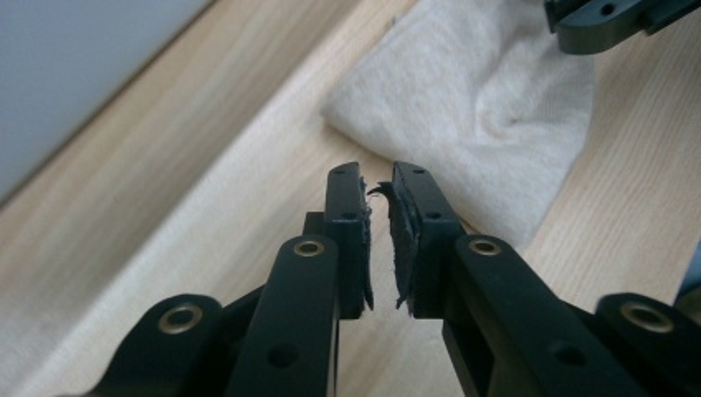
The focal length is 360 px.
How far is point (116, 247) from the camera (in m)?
0.123
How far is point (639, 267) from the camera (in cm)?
14.3
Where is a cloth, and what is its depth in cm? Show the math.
Location: (463, 98)
Edge pixels: (390, 30), (573, 161)
Size in the image = sqrt((573 - 390)^2 + (161 - 30)^2) = 225 px
True size: about 8.5 cm
Distance = focal length * true size / size in the image = 360 * 8.5 / 225 = 13.6 cm
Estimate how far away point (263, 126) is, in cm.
13.8
